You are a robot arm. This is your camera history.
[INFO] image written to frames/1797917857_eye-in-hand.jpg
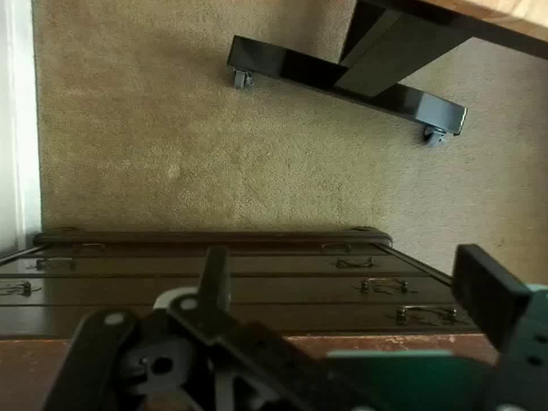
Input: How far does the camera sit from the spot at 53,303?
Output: approx. 53.7 cm
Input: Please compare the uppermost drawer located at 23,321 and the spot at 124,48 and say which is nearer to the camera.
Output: the uppermost drawer located at 23,321
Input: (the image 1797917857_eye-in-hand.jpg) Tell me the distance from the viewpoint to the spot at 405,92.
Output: approx. 112.1 cm
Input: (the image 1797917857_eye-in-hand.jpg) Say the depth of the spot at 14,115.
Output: approx. 104.4 cm
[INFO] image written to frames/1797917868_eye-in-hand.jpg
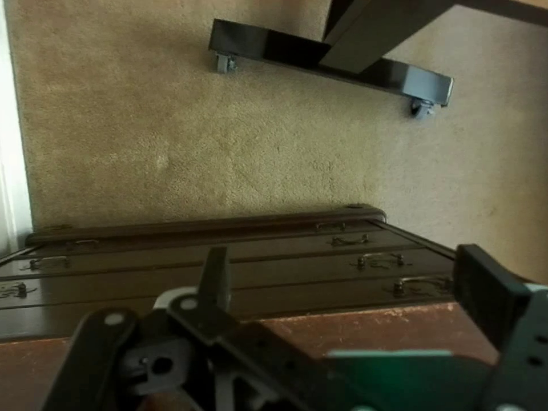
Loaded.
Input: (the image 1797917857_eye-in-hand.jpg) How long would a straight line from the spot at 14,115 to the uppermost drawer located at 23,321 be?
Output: approx. 78.0 cm
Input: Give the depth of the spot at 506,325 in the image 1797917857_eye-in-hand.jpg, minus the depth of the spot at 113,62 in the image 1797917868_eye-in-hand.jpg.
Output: -96.7 cm
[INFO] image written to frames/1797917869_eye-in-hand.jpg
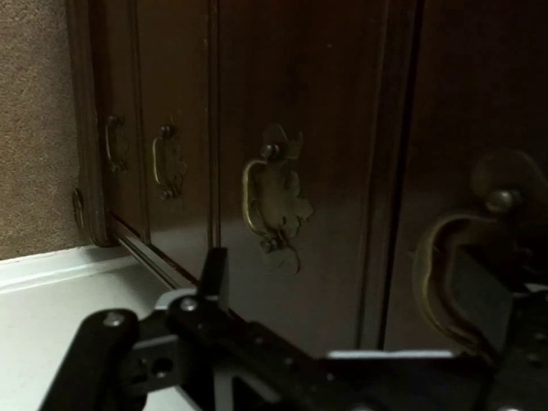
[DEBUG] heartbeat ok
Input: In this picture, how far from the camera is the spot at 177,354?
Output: approx. 11.3 cm
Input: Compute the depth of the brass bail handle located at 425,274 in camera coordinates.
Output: approx. 17.3 cm
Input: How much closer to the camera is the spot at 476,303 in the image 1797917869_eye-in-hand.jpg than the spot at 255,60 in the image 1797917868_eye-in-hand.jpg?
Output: 98.8 cm
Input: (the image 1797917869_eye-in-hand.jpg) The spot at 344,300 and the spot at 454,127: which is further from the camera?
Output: the spot at 344,300
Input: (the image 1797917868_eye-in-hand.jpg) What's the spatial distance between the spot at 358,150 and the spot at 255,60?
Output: approx. 37.7 cm
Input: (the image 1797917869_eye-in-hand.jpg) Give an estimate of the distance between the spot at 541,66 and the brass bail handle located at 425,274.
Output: approx. 8.5 cm
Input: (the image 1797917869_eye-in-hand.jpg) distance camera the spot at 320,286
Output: approx. 24.7 cm
